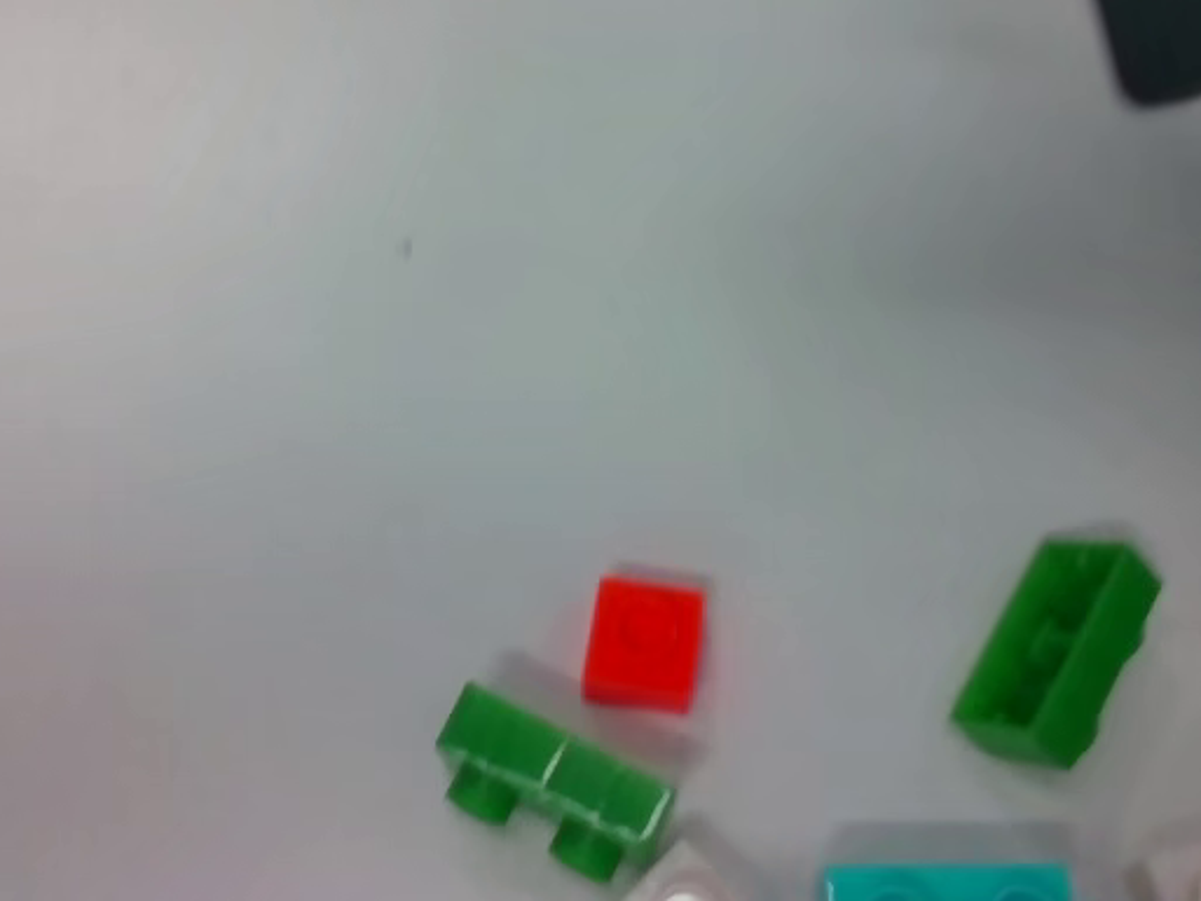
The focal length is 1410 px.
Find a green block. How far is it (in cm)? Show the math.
Location: (1071, 630)
Edge pixels: (1007, 756), (1113, 544)
Apparent size = √((1113 - 1007)² + (756 - 544)²) = 237 px
Physical size ≈ 3.3 cm
Distance from the camera = focal length × physical size / apparent size = 1410 × 3.3 / 237 = 19.6 cm
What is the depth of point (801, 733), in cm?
20.2
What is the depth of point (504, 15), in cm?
26.1
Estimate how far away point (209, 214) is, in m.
0.241
